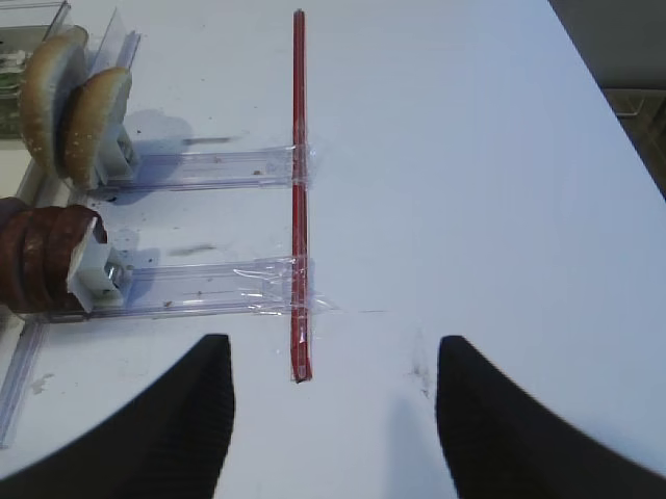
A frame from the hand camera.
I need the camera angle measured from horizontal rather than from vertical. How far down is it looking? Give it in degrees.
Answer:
55
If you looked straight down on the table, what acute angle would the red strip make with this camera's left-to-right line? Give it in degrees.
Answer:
88
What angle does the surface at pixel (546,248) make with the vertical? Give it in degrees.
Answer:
90
